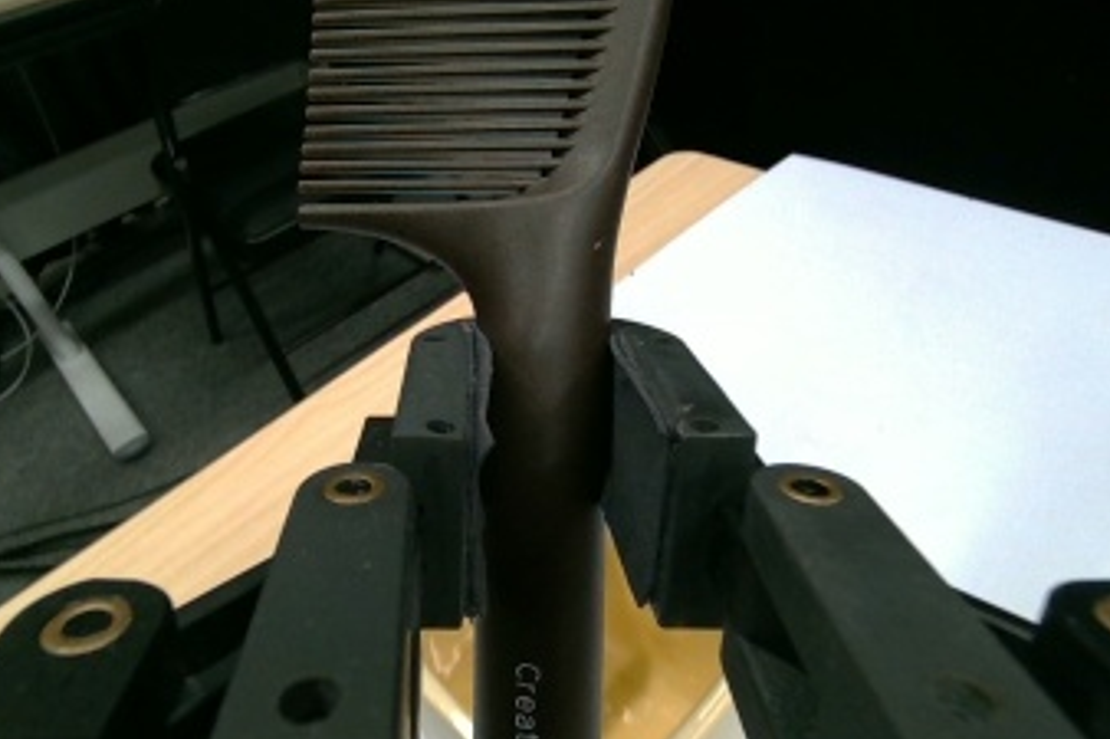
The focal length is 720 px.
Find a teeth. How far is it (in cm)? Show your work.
Location: (451, 67)
Opposite edges: (310, 95), (589, 95)
Size in the image = 589 - 310 = 279 px
True size ≈ 4.0 cm
Distance from the camera = focal length * true size / size in the image = 720 * 4.0 / 279 = 10.3 cm
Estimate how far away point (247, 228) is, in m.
1.017
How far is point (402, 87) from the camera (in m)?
0.099
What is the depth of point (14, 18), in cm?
78.8
